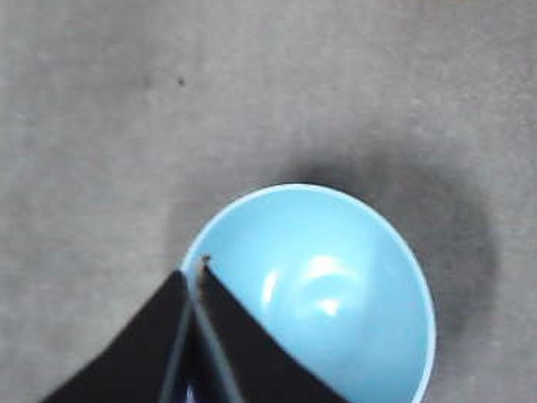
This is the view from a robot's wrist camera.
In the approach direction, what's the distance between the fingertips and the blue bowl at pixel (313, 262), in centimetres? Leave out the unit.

19.4

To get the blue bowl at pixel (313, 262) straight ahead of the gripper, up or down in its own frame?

down

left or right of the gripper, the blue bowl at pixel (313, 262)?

right

